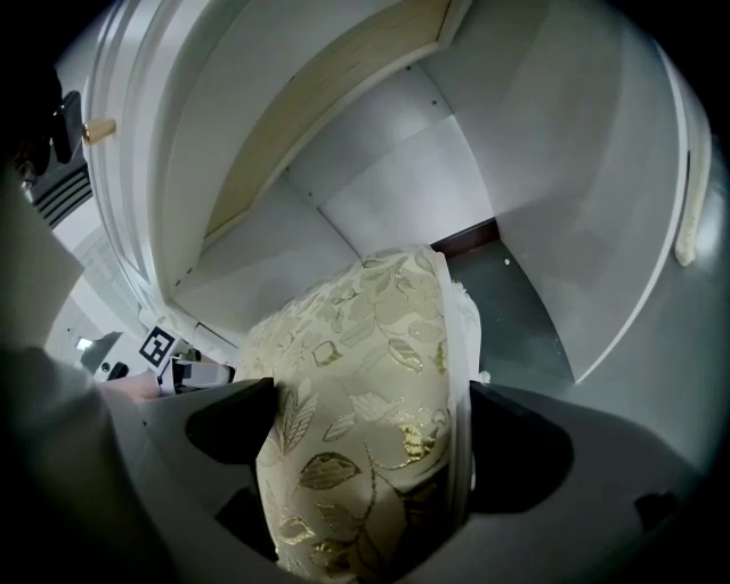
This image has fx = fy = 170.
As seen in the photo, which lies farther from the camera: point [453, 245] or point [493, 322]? point [453, 245]
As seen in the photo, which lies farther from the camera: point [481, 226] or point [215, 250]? point [481, 226]
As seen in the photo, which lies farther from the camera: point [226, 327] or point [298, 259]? point [298, 259]
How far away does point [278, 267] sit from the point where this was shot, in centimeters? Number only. 46.0
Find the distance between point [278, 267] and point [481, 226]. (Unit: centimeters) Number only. 74.8
